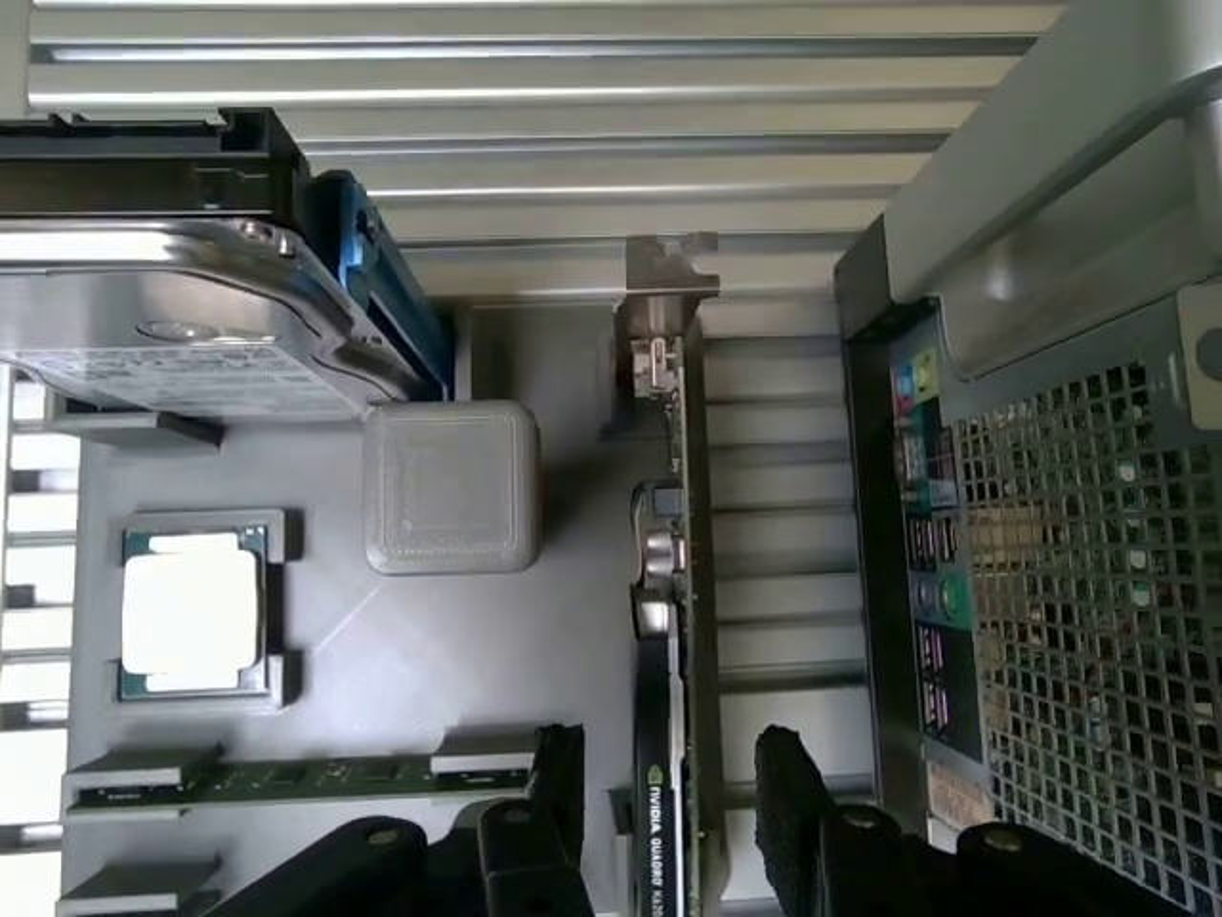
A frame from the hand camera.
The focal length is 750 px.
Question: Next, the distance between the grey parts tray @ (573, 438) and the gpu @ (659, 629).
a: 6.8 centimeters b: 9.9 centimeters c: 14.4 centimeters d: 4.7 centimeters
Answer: b

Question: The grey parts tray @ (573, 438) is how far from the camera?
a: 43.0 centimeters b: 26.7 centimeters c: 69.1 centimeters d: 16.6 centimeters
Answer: b

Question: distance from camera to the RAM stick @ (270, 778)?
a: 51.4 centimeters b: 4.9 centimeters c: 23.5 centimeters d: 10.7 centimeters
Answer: c

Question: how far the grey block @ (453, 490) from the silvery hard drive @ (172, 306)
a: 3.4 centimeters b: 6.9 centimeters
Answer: b

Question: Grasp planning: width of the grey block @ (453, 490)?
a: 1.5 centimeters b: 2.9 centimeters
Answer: b

